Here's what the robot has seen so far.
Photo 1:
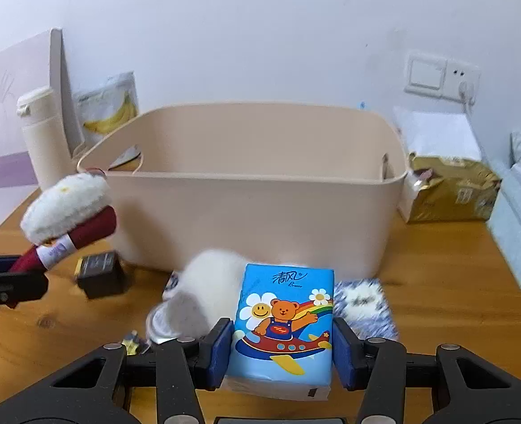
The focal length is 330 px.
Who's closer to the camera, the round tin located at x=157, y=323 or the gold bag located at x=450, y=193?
round tin

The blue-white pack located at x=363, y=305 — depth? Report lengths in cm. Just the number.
25.0

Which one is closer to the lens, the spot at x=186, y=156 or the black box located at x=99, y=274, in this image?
black box located at x=99, y=274

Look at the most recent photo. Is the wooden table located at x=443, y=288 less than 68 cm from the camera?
Yep

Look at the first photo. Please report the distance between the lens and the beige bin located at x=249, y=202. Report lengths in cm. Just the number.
23.9

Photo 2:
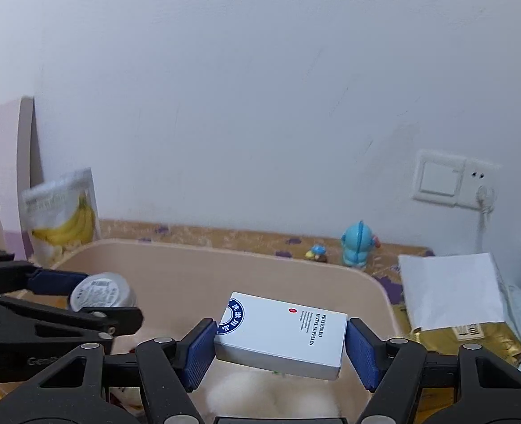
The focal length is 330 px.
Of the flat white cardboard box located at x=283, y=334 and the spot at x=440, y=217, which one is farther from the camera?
spot at x=440, y=217

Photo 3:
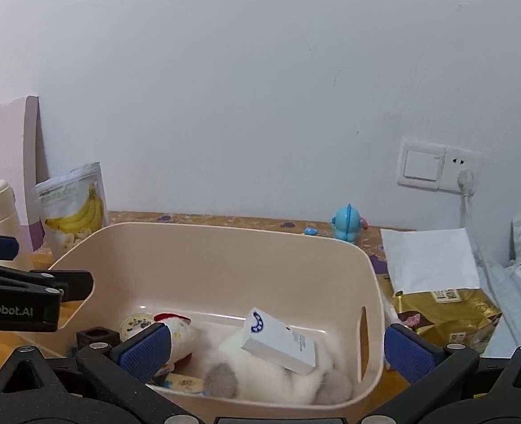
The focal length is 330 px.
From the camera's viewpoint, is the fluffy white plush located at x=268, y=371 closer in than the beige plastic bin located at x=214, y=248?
Yep

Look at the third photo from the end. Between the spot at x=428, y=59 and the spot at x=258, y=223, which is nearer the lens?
spot at x=258, y=223

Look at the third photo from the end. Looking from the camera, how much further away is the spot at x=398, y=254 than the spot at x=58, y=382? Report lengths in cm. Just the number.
26.6

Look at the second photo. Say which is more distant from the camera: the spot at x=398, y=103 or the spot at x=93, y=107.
spot at x=93, y=107

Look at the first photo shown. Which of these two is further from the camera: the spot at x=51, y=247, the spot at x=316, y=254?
spot at x=316, y=254

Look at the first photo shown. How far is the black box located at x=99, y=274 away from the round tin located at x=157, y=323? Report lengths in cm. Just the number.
8.4

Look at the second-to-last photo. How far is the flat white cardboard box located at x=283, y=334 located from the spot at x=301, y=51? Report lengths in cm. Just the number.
48.1

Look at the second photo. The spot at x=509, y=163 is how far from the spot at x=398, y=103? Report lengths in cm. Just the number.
24.3

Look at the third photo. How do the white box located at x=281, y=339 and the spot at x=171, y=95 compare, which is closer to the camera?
white box located at x=281, y=339

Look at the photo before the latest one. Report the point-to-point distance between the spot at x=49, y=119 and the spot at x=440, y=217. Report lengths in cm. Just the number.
81.9

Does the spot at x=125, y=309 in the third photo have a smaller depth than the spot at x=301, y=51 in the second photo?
Yep

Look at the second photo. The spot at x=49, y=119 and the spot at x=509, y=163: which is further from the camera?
spot at x=49, y=119

